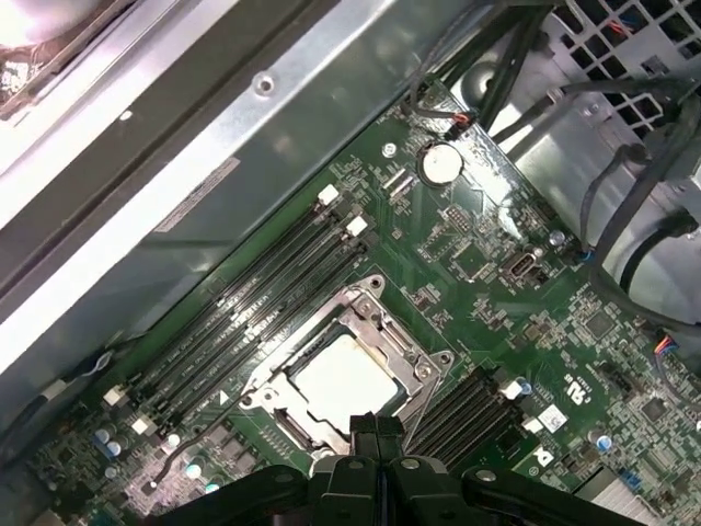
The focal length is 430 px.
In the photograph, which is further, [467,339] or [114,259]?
[467,339]

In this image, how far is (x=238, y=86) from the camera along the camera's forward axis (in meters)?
0.079

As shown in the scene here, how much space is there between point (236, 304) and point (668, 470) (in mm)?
262

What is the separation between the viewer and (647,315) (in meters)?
0.228

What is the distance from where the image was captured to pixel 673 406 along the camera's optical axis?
242 millimetres

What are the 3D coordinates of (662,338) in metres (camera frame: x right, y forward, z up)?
(0.162, 0.222, -0.036)

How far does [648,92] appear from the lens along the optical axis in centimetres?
20.7

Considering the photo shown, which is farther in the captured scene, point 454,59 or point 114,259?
point 454,59

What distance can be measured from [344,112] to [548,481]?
228 mm

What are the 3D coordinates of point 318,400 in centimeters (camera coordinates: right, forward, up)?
(-1.7, 23.1, -7.0)

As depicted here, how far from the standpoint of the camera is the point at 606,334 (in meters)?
0.239

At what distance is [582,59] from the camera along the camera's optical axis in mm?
228

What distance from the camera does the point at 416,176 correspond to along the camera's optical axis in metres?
0.230

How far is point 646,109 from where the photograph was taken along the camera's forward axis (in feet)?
0.717

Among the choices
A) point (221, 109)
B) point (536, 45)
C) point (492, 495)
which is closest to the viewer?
point (221, 109)

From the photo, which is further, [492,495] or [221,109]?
[492,495]

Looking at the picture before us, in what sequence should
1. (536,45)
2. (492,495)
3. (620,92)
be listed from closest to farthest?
(492,495) → (620,92) → (536,45)

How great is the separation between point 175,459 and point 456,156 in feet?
0.736

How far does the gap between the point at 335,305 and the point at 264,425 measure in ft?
0.257

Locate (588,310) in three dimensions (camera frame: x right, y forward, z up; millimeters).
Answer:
(132, 238, -23)

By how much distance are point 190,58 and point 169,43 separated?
0.204 m

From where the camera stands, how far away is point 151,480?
0.787 ft

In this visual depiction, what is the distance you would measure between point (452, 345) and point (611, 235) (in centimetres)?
9.5
